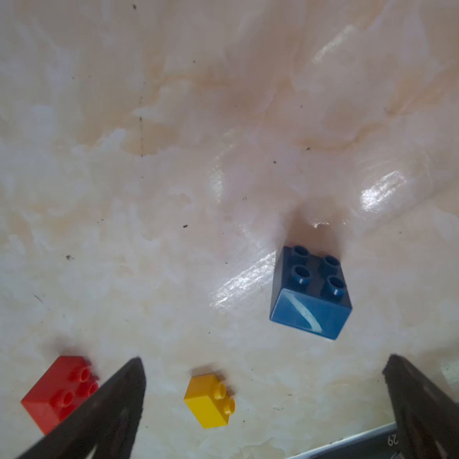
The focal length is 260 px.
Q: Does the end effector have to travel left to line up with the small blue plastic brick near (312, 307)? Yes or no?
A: No
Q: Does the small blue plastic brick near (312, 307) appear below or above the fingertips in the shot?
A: The small blue plastic brick near (312, 307) appears above the fingertips in the shot.
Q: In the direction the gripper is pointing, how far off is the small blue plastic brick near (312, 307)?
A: Approx. 2.2 cm.
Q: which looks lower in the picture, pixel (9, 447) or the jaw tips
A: Pixel (9, 447) is lower in the picture.
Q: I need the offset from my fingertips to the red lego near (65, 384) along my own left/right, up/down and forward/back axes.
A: 13.2 cm left, 8.2 cm down and 5.0 cm forward, gripper frame.
